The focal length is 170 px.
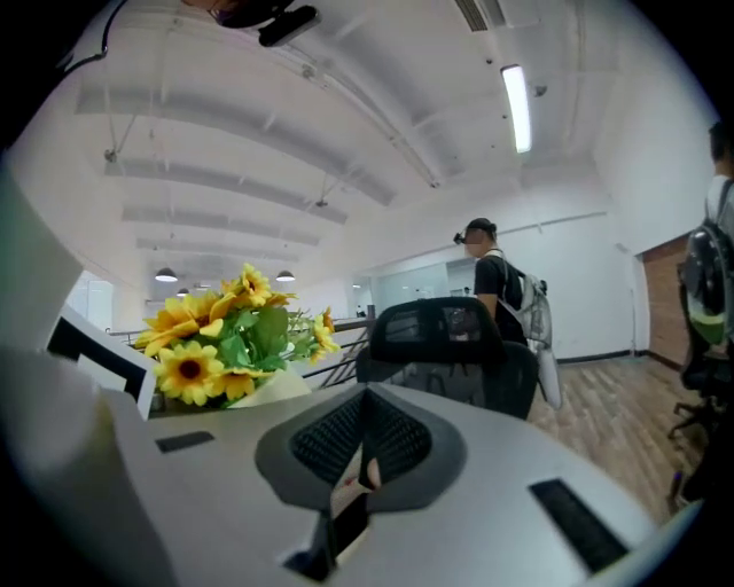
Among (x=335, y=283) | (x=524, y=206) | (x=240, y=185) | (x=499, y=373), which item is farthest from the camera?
(x=335, y=283)

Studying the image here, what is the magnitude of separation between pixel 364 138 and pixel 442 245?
7.013 ft

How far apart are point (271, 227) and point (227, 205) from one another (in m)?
1.340

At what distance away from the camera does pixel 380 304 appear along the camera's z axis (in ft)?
19.026

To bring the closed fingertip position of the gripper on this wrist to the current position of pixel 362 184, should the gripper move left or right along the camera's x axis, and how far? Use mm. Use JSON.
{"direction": "left", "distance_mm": 175}

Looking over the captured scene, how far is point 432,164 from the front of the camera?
7.780 feet

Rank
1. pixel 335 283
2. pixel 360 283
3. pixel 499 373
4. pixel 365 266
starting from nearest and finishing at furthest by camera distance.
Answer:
pixel 499 373, pixel 365 266, pixel 335 283, pixel 360 283

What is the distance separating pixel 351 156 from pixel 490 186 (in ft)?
7.606

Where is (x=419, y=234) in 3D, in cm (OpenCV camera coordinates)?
(89.6, -122.4, 318.8)

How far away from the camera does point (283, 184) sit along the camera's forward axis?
277.6 centimetres

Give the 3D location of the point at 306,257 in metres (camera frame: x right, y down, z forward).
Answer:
(-2.300, -1.414, 5.776)

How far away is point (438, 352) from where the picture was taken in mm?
426

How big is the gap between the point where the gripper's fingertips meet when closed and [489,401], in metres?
0.419

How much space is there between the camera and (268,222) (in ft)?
12.868

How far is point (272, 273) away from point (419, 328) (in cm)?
691.5

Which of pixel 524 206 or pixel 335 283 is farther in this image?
pixel 335 283

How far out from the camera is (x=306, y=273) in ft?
19.033

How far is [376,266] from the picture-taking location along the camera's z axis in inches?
154.94

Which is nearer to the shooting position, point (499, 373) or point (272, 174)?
point (499, 373)

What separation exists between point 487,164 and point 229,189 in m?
4.561

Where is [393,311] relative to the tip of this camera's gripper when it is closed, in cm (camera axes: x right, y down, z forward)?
(6.7, -1.5, 37.8)

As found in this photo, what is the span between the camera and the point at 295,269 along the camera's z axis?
636.5cm

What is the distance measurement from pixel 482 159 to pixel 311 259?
17.310ft

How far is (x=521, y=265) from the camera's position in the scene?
2137 mm

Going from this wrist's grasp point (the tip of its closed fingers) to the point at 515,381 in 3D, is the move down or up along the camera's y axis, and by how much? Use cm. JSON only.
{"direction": "down", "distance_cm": 14.1}

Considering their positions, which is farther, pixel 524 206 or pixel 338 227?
pixel 338 227

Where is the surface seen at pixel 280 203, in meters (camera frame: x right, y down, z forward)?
(-1.915, -1.961, 3.110)
